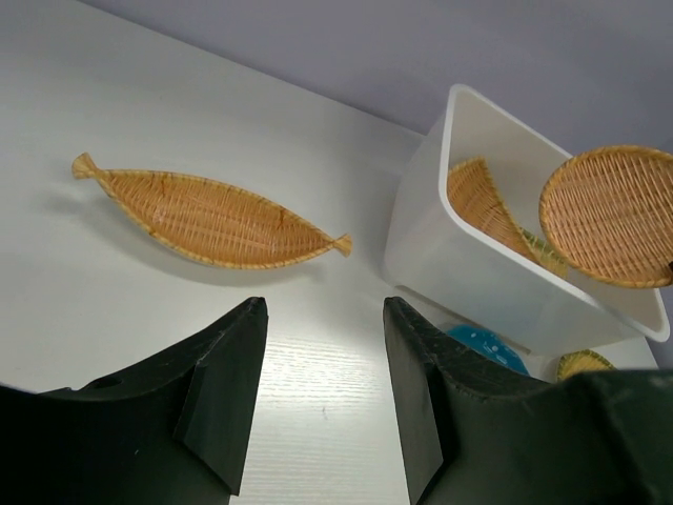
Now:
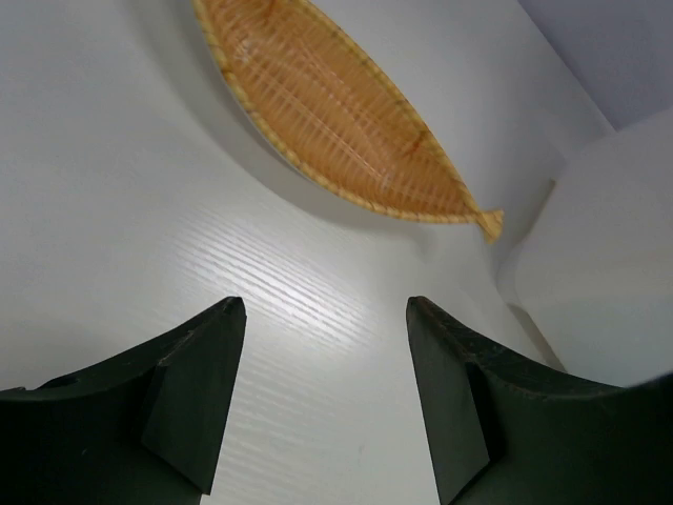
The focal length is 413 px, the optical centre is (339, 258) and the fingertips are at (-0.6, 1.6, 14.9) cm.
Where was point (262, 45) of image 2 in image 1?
[167, 208]
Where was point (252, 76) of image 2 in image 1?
[168, 226]
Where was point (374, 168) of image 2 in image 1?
[264, 244]
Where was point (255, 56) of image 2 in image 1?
[165, 215]
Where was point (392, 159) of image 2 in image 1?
[272, 234]
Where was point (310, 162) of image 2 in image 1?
[220, 258]
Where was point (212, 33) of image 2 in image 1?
[137, 217]
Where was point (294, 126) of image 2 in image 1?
[204, 242]
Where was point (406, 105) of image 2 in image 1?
[264, 200]
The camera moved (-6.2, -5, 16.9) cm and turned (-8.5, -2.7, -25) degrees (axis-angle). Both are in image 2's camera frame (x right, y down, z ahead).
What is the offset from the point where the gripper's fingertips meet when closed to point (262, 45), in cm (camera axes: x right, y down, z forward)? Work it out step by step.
In image 1: (167, 208)
Lens distortion: small
Corrected for the turn = (167, 208) rotated by (8.5, 2.7, 25) degrees = (233, 81)
Parallax in y = 81 - 45 = 36 px
Pixels from centre = 81 - 258 = -177 px
Depth = (focal length * move down - pixels from centre * move ahead) / parallax = (413 * (-5) - (-177) * 16.9) / 36 = (-2065 - (-2991.3)) / 36 = 926.3 / 36 = 25.7 cm
Right of the camera = (x - centre x) * depth / focal length = (262 - 339) * 25.7 / 413 = -4.8 cm
Down from the camera = (y - centre y) * depth / focal length = (45 - 258) * 25.7 / 413 = -13.3 cm
Offset = (right, down, depth) - fingertips = (-4.8, -13.3, 25.7) - (-0.6, 1.6, 14.9) = (-4.2, -14.9, 10.8) cm
Between the fingers? no
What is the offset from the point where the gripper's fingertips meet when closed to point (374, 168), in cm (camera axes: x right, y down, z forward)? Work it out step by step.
In image 1: (264, 244)
Lens distortion: small
Corrected for the turn = (264, 244) rotated by (8.5, 2.7, 25) degrees = (308, 157)
Parallax in x = 308 - 374 = -66 px
Pixels from centre = 308 - 339 = -31 px
Depth = (focal length * move right - pixels from centre * move ahead) / parallax = (413 * (-6.2) - (-31) * 16.9) / (-66) = (-2560.6 - (-523.9)) / (-66) = -2036.7 / (-66) = 30.9 cm
Right of the camera = (x - centre x) * depth / focal length = (374 - 339) * 30.9 / 413 = 2.6 cm
Down from the camera = (y - centre y) * depth / focal length = (168 - 258) * 30.9 / 413 = -6.7 cm
Offset = (right, down, depth) - fingertips = (2.6, -6.7, 30.9) - (-0.6, 1.6, 14.9) = (3.2, -8.3, 16.0) cm
Between the fingers? no
